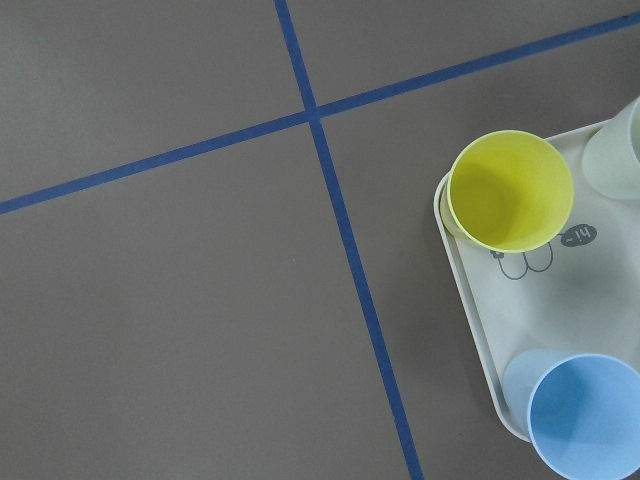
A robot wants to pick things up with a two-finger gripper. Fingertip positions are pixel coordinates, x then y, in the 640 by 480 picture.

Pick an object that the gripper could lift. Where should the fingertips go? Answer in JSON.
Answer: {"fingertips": [[465, 140], [527, 257]]}

